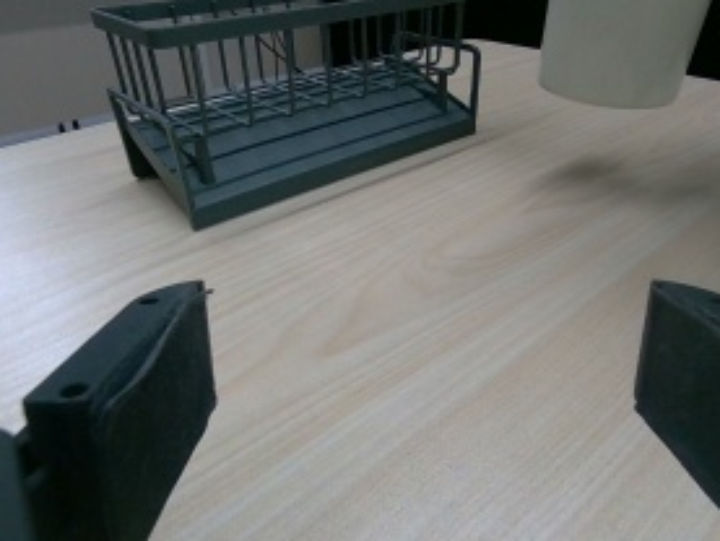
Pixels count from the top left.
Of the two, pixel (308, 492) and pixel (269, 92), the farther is pixel (269, 92).
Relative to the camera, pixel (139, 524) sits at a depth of 3 in.
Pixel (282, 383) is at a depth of 8 in.
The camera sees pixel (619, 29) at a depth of 11 in.
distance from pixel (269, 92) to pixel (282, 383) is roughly 9 in
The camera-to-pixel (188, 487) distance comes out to 7 in.
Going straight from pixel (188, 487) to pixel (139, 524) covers 4 in.
